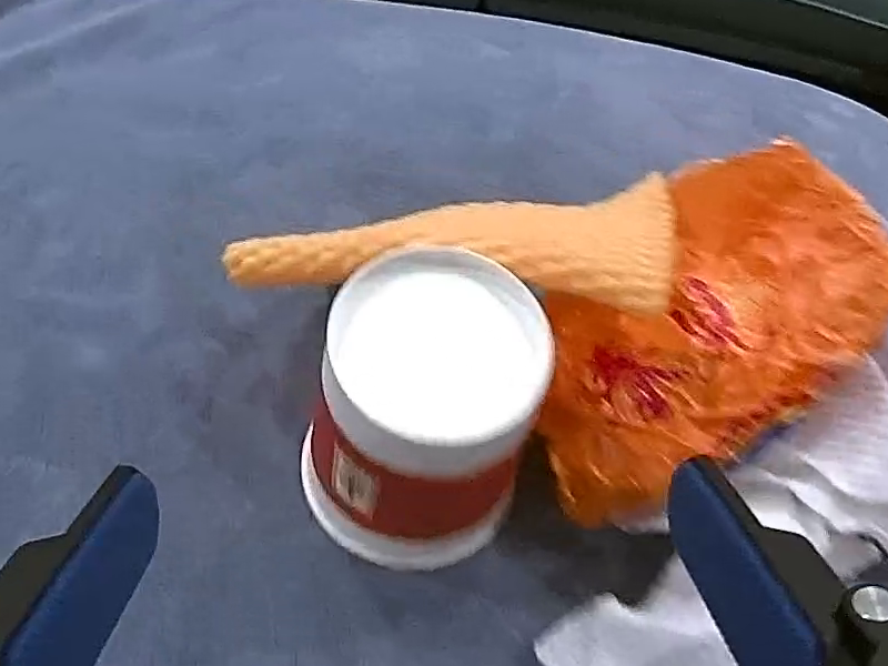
(1) Horizontally in the image, is the orange foil bag at (728, 330) on the left or the right of the white lid? Return JSON.
Solution: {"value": "right"}
(2) width of the white lid more than 0.02 meters? Return JSON.
Solution: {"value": true}
